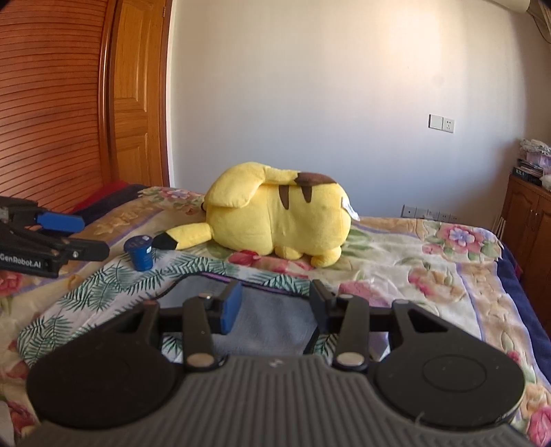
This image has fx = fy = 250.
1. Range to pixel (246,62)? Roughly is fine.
1.43 m.
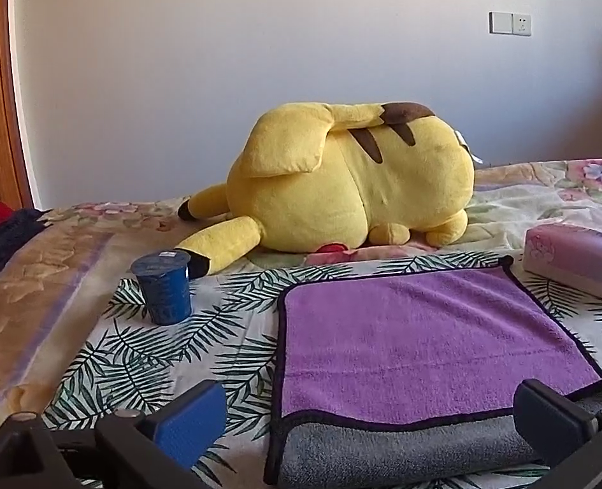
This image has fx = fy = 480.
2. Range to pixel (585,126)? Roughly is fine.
1.64 m.
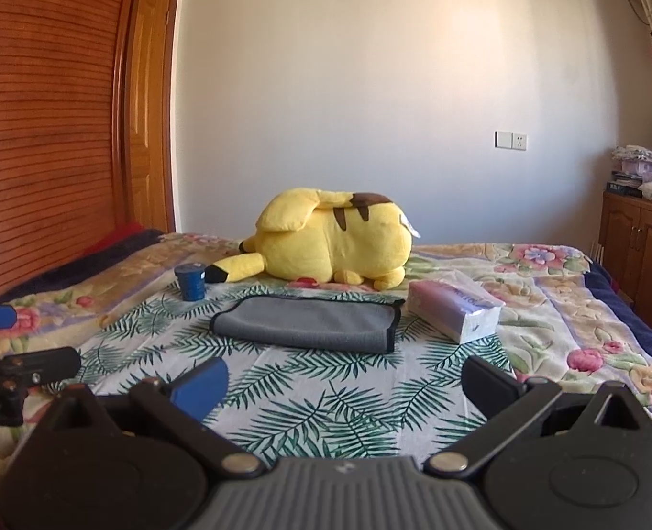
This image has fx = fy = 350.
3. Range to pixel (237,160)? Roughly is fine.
1.92 m.
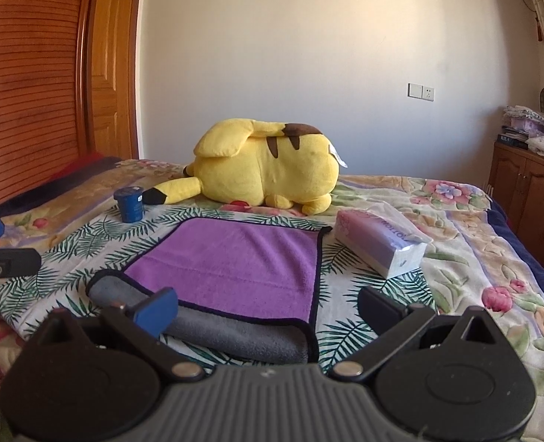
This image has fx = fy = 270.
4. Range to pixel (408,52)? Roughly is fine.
1.27 m.
